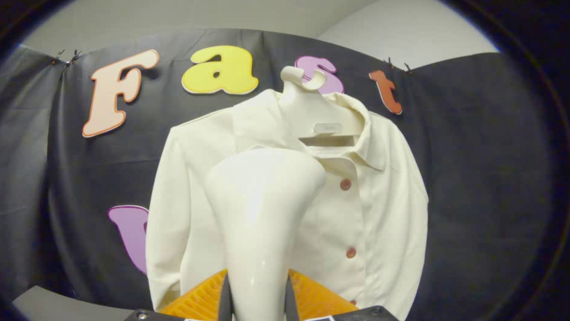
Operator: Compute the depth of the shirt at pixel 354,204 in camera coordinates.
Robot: around 20.7 cm
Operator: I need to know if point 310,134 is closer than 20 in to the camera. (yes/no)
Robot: yes
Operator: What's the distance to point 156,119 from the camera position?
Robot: around 45.8 cm
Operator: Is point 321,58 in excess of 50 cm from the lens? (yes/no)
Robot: yes
